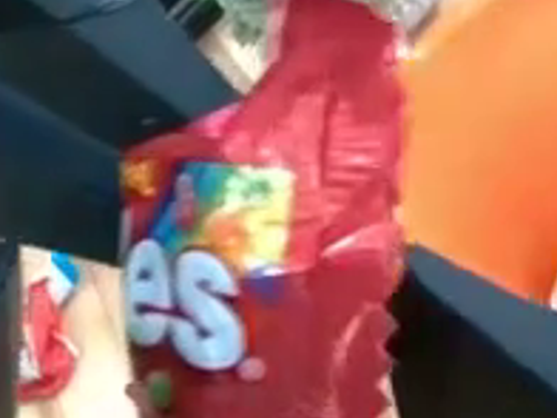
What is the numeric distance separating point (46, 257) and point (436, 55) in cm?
36.7

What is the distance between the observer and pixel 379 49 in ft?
0.315

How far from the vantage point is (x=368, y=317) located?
0.087 m

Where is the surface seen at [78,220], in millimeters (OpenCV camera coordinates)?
(-26, 1, 117)

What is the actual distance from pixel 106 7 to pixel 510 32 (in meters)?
0.281

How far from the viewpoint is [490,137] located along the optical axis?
0.388 meters

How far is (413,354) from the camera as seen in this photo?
10.0 cm

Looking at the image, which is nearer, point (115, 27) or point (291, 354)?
point (291, 354)

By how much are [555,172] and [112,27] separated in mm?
321

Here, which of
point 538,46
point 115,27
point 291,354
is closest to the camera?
point 291,354

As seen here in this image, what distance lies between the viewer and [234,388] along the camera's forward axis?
90 millimetres

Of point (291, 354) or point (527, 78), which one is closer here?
point (291, 354)

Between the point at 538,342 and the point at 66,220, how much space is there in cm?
6.0

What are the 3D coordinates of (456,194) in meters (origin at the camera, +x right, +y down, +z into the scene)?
(0.068, -0.006, 0.380)

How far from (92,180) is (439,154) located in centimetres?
27.2

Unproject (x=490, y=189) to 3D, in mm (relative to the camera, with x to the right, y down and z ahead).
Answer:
(84, -9, 393)

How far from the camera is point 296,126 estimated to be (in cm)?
9.1

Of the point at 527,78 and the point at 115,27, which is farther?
the point at 527,78

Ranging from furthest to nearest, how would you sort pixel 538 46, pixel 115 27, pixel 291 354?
pixel 538 46
pixel 115 27
pixel 291 354

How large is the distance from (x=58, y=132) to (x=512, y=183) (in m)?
0.306

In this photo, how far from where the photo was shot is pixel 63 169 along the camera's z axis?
0.115 metres

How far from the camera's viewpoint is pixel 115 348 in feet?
1.900

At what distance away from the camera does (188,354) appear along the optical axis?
0.295ft
